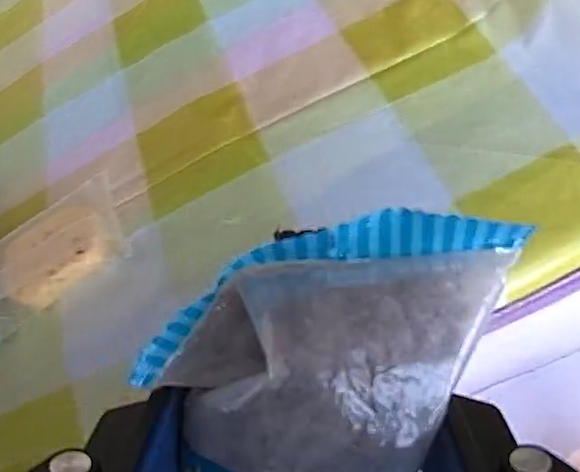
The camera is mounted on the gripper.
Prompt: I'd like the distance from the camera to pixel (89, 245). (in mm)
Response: It's 226 millimetres away.

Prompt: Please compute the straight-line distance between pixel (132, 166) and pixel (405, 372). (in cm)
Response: That's roughly 20.4 centimetres.

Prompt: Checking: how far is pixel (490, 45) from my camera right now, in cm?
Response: 22.6 centimetres or so.

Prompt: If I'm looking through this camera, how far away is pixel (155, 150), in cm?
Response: Around 25.8 centimetres.

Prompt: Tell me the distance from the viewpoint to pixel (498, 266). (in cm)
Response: Maybe 9.3 centimetres.

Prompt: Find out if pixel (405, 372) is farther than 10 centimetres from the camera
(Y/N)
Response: N

